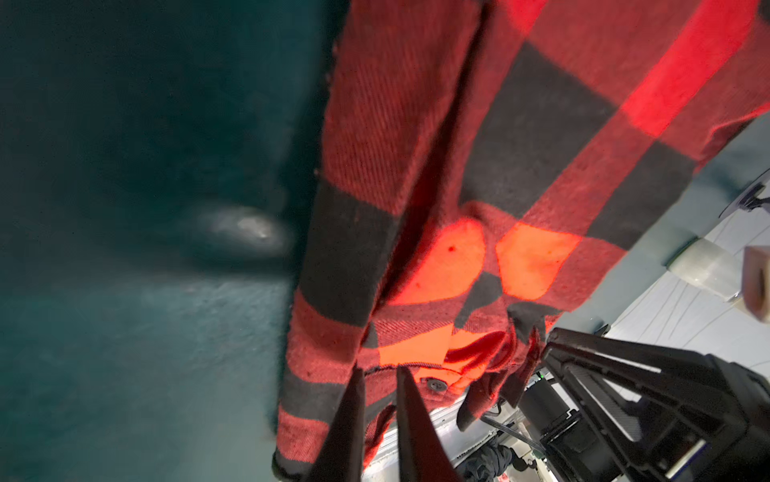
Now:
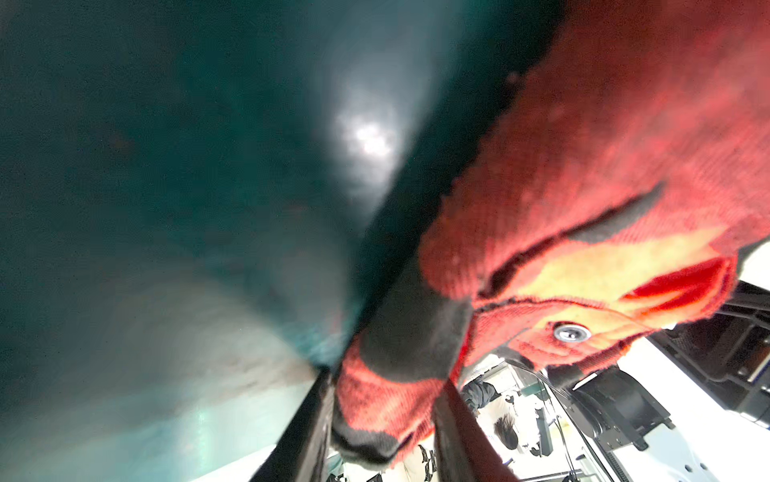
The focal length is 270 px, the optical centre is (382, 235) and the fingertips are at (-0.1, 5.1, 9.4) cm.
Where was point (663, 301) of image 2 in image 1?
[469, 362]
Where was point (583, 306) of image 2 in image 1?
[427, 367]
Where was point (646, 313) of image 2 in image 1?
[464, 369]
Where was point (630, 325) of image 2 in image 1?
[462, 377]
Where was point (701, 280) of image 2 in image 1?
[487, 348]
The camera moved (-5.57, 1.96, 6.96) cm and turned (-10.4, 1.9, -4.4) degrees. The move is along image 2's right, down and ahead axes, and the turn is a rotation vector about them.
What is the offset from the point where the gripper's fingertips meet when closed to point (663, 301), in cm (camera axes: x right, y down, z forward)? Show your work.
In image 1: (469, 362)
Lens distortion: small
Without the rotation = (469, 362) rotated by (10.4, -1.9, 4.4) degrees = (446, 311)
Disparity in x = 446 - 663 = -217 px
Pixels from centre = 446 - 382 = 64 px
Depth = (focal length * move right - pixels from centre * move ahead) / disparity = (270 * (-5.57) - 64 * 6.96) / (-217) = (-1503.9 - 445.44) / (-217) = -1949.34 / (-217) = 9.0 cm
Right of the camera = (x - centre x) * depth / focal length = (663 - 382) * 9.0 / 270 = 9.4 cm
Down from the camera = (y - centre y) * depth / focal length = (301 - 235) * 9.0 / 270 = 2.2 cm
From the fingertips = (right, down, depth) - fingertips = (9.4, 2.2, 9.0) - (-0.1, 5.1, 9.4) = (9.5, -2.9, -0.4) cm
If I closed now, would that point be between the fingertips? no
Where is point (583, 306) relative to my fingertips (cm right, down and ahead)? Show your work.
In image 1: (427, 367)
Lens distortion: small
Without the rotation = (427, 367) rotated by (10.4, -1.9, 4.4) degrees = (407, 313)
Disparity in x = 407 - 583 = -176 px
Pixels from centre = 407 - 382 = 25 px
Depth = (focal length * move right - pixels from centre * move ahead) / disparity = (270 * (-5.57) - 25 * 6.96) / (-176) = (-1503.9 - 174) / (-176) = -1677.9 / (-176) = 9.5 cm
Right of the camera ~ 7.1 cm
Down from the camera ~ 2.3 cm
From the fingertips = (right, down, depth) - fingertips = (7.1, 2.3, 9.5) - (-0.1, 5.1, 9.4) = (7.2, -2.8, 0.1) cm
If I closed now, would that point be between the fingertips? no
